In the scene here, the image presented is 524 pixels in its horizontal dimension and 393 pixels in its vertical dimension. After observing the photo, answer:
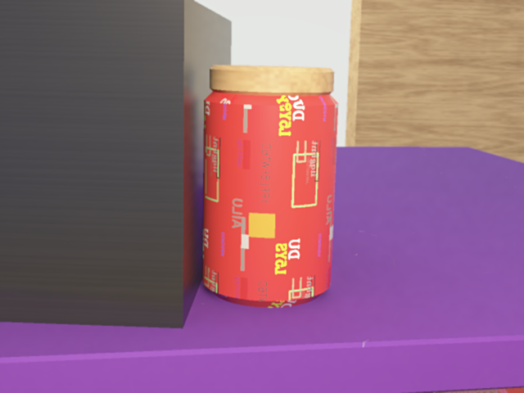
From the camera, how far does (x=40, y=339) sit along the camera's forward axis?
375 millimetres

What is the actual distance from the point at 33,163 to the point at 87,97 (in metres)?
0.044

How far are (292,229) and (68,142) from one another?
13.0 cm

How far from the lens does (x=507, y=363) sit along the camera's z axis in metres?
0.396

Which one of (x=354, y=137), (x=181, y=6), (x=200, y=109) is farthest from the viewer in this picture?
(x=354, y=137)

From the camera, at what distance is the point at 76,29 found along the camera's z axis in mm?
367

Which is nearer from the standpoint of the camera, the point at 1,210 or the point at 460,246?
the point at 1,210

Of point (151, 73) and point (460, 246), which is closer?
point (151, 73)

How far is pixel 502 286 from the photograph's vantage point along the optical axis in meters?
0.479

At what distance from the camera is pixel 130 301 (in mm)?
392

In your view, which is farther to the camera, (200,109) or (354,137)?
(354,137)

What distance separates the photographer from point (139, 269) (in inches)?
15.30

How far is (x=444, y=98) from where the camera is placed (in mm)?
2233

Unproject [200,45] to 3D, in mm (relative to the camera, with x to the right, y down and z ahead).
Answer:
(-36, -87, 432)

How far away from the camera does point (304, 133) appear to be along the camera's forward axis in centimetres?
40.9

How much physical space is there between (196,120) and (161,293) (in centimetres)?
10.2

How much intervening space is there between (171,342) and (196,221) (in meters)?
0.086

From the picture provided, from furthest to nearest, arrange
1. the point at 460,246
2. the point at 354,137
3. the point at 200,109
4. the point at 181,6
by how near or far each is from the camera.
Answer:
the point at 354,137 > the point at 460,246 > the point at 200,109 > the point at 181,6

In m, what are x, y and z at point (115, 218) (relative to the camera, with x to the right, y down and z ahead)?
(-0.075, 0.011, 0.384)

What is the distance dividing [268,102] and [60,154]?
0.112 metres

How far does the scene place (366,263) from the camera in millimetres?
526

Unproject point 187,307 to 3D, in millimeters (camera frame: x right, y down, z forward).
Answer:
(-41, 61, 412)

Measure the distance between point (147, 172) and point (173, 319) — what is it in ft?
0.259
